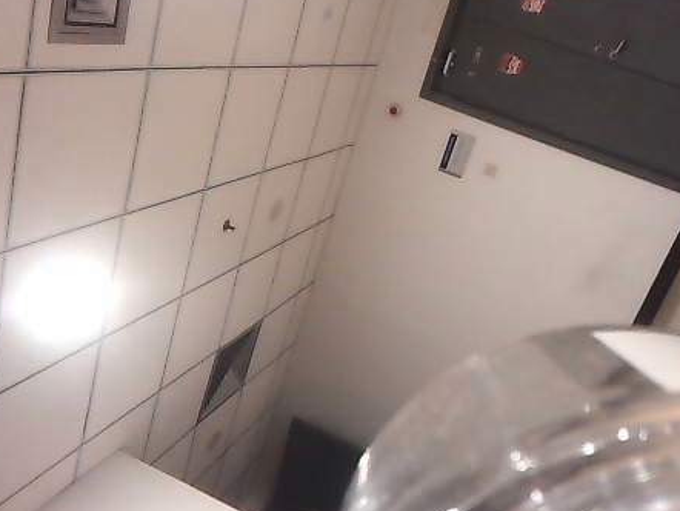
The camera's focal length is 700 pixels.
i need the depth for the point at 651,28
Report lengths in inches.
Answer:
Around 112.5 inches.
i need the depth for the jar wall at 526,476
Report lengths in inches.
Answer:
Around 3.0 inches.
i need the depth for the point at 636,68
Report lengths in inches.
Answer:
Around 115.2 inches.
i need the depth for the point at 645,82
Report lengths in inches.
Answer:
Around 115.4 inches.
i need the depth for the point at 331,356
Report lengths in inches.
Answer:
Around 144.9 inches.
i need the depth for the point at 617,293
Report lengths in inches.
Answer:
Around 126.4 inches.
